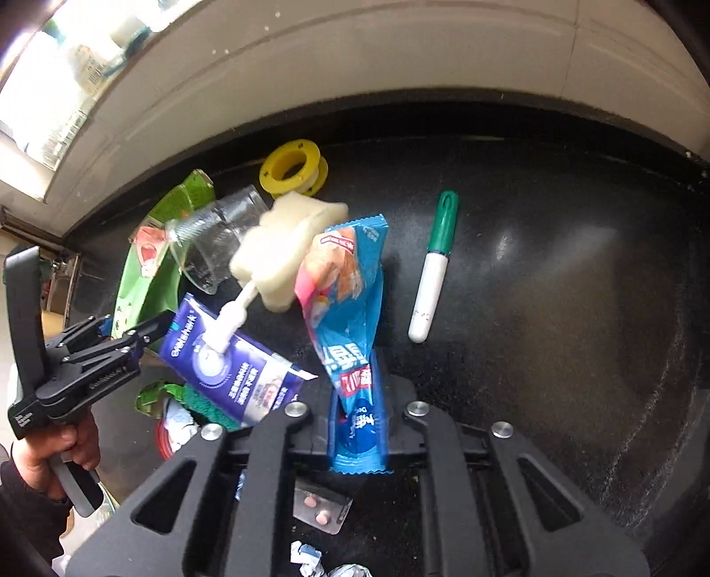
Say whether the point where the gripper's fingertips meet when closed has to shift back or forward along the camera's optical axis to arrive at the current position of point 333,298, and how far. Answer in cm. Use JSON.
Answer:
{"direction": "back", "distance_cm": 2.2}

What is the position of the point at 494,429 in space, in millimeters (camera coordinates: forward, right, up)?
(66, 41, -41)

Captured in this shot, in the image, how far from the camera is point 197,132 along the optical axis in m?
0.209

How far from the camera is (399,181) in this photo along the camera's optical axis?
0.189m

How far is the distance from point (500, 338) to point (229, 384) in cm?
16.2

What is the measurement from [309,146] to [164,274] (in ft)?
0.534

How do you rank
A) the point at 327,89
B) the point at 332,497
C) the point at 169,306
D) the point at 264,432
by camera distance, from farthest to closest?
the point at 169,306
the point at 327,89
the point at 332,497
the point at 264,432

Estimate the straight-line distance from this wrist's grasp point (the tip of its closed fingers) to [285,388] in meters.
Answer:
0.043

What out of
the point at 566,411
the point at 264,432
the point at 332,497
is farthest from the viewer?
the point at 332,497

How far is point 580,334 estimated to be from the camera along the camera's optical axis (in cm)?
12.9

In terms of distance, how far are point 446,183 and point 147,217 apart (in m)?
0.269

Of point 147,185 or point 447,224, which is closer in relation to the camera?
point 447,224

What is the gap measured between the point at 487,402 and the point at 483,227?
111mm

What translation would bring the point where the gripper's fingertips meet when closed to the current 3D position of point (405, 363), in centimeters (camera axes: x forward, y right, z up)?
(2.8, 2.8, -0.7)

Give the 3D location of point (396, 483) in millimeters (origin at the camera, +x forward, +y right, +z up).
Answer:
(139, 25, -121)

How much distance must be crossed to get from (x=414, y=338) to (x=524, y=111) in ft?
0.612

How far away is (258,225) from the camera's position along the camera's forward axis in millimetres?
186

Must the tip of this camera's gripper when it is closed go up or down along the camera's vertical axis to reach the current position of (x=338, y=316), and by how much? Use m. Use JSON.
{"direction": "up", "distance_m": 0.026}

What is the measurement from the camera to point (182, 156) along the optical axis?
233mm

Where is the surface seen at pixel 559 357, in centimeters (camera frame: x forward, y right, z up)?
(13.0, 12.5, -4.1)

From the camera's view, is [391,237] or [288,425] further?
[391,237]

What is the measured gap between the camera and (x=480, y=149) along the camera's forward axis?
6.97 inches

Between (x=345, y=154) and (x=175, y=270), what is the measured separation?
0.176 m

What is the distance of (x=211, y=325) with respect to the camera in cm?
15.4

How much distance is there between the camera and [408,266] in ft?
0.563

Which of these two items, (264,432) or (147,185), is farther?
(147,185)

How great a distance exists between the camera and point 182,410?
6.90 inches
